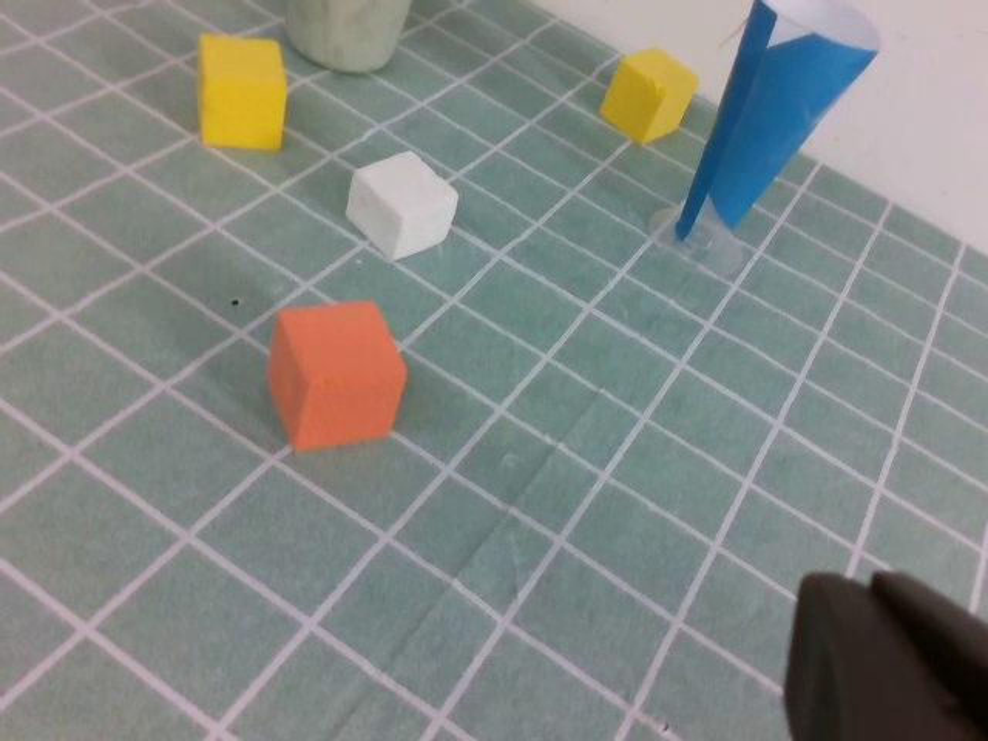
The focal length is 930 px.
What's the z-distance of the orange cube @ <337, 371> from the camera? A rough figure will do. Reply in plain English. Measured from the camera, the orange cube @ <337, 371> is 32 centimeters away.
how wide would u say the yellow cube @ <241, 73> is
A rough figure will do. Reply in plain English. Edge to edge, the yellow cube @ <241, 73> spans 4 centimeters.
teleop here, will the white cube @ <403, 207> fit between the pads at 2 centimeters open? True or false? False.
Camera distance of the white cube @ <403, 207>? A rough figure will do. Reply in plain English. The white cube @ <403, 207> has a depth from the camera of 41 centimeters.
